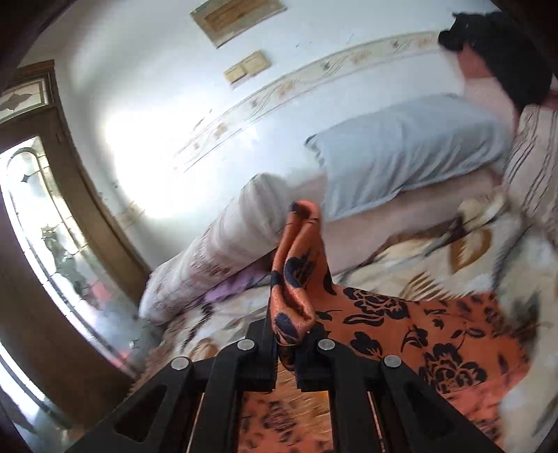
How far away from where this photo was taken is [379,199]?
443mm

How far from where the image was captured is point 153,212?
99.1cm

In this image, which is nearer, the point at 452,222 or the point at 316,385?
the point at 316,385

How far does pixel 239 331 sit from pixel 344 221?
401mm

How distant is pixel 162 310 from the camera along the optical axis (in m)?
0.665

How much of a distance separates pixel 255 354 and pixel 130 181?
1.234 meters

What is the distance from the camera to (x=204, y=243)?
0.515 meters

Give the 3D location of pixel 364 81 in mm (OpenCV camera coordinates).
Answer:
(283, -573, 546)

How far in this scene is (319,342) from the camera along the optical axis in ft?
0.269

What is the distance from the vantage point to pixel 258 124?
27.64 inches

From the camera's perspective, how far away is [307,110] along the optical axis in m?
0.646

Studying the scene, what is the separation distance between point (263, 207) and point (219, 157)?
479mm

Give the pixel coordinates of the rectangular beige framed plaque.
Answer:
(239, 18)

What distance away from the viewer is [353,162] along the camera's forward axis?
0.420 meters

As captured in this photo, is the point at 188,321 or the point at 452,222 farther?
the point at 188,321

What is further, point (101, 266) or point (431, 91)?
point (101, 266)

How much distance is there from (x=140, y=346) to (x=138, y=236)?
62.7 centimetres

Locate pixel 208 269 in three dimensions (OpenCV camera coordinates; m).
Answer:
(-0.194, 0.062, 0.538)
